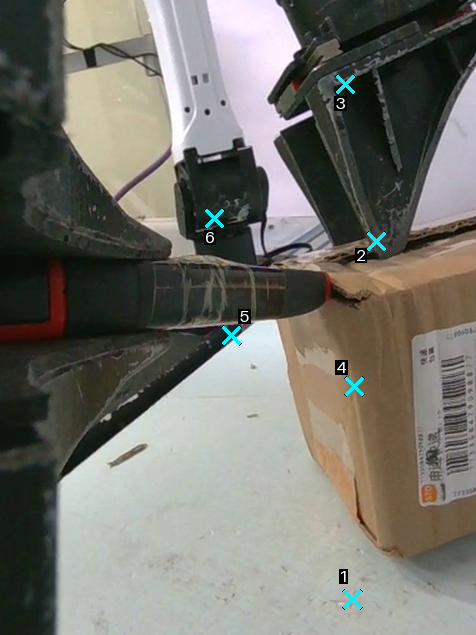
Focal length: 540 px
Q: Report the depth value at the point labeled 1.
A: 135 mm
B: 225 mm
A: B
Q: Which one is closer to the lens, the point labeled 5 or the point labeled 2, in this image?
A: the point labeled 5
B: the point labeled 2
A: B
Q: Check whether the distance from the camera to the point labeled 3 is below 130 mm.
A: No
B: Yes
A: A
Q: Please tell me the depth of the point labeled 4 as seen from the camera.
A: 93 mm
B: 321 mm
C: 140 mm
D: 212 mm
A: D
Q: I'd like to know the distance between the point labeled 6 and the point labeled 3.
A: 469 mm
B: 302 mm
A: B
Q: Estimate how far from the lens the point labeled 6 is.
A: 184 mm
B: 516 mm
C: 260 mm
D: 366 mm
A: B
